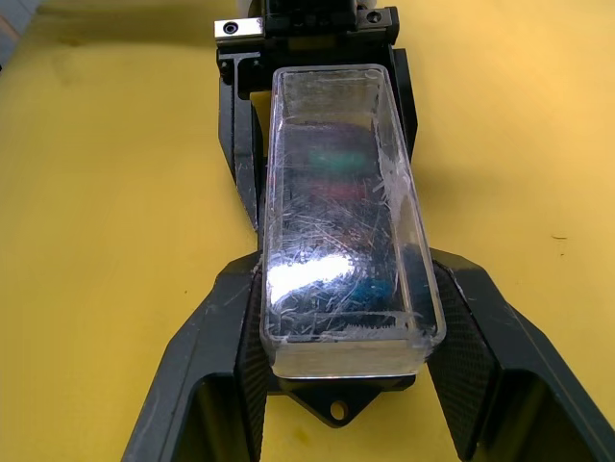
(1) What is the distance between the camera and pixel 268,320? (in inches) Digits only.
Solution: 2.9
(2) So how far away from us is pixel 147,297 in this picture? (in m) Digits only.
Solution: 0.124
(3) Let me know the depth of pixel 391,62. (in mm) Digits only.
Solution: 150
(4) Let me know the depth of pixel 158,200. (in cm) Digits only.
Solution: 14.3
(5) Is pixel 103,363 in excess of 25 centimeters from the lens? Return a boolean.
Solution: False
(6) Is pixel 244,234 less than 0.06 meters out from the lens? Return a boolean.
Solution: False
